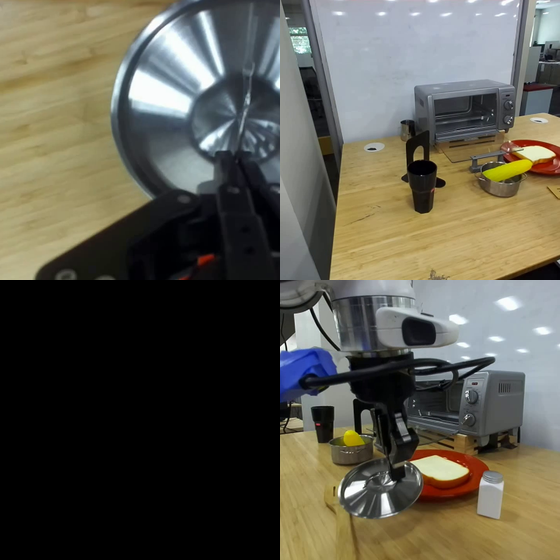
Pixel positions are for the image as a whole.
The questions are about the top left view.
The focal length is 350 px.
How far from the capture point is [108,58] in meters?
0.21

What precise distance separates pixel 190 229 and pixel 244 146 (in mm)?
75

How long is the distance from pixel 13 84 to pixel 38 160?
0.05 meters

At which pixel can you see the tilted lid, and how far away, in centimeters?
[223, 77], 17.5 centimeters

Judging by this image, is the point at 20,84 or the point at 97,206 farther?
the point at 97,206

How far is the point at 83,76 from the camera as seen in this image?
216 millimetres

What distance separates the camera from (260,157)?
7.08 inches

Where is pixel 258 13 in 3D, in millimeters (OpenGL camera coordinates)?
(56, 60, -161)

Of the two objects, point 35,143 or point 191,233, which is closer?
point 191,233

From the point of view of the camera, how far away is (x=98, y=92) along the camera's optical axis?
0.22 meters

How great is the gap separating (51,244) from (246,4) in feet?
0.73

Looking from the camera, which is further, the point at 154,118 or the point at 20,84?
the point at 20,84

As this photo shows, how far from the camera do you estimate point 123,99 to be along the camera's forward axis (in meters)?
0.18

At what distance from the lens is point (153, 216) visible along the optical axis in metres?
0.11

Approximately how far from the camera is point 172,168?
19.0 centimetres

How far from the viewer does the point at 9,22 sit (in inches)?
7.74

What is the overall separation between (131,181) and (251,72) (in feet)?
0.42

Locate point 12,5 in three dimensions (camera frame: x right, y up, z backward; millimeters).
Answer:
(-66, 71, -192)
